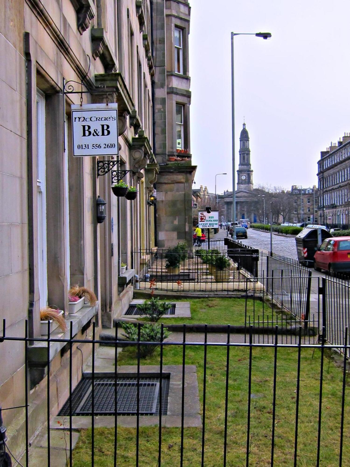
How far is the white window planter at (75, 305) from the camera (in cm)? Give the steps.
Endpoints: (84, 296), (69, 314)
Actual size ≈ 28.6 cm
Size in the image = √((84 - 69)² + (314 - 296)²) = 23 px
Focal length ≈ 490 px
Depth = focal length × actual size / size in the image = 490 × 28.6 / 23 = 609.3 cm
